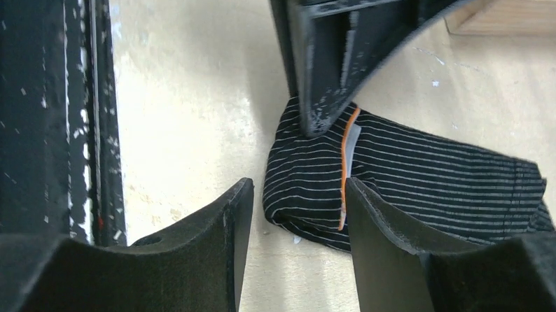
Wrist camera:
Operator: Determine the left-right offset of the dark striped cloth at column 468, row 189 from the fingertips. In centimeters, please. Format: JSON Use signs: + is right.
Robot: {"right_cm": 12.1}
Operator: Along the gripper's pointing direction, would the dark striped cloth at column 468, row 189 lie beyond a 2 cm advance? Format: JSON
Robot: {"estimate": true}
